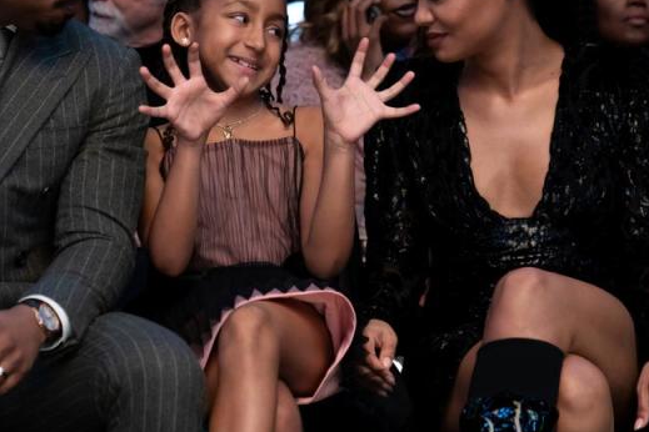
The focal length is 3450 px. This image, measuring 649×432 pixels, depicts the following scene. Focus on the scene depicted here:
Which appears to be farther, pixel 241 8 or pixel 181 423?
pixel 241 8

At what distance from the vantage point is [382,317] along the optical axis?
6.87 meters

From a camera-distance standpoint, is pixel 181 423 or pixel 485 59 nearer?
pixel 181 423

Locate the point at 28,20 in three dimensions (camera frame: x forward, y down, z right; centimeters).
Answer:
(669, -38, -57)

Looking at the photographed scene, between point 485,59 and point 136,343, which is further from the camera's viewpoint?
point 485,59

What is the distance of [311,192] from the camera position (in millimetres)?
6982

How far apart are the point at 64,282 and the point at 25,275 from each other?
371 mm

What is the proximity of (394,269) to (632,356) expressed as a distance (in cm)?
63

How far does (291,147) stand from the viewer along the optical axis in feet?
23.4

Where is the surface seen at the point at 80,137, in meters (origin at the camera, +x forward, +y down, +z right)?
(6.62, -0.15, -0.47)

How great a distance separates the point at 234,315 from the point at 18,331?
585 mm

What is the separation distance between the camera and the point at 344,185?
667 cm

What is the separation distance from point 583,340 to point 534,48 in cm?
106

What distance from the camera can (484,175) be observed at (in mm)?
7061

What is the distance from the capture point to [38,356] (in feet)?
20.1

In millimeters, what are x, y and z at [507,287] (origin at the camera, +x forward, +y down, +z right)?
(6361, 132, 336)

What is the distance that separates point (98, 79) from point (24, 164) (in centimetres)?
28

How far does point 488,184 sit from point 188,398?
4.15 ft

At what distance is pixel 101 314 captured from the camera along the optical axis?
6366 mm

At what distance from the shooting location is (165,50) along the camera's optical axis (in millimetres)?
6539

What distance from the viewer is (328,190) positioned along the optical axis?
669 centimetres
